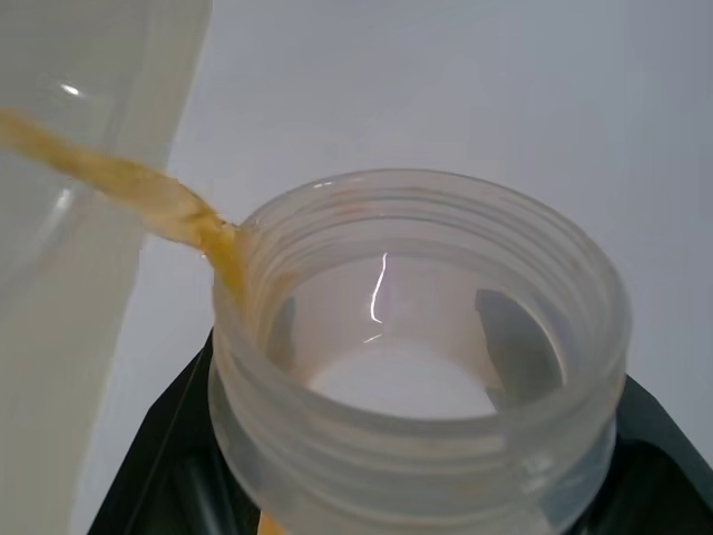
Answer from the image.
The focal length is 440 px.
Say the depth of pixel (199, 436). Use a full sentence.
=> The distance between the camera and pixel (199, 436) comes out to 6.3 centimeters.
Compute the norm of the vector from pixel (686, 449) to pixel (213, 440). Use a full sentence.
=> The vector from pixel (686, 449) to pixel (213, 440) has a length of 6.9 centimeters.
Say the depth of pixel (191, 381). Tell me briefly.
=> The depth at pixel (191, 381) is 6.9 centimeters.
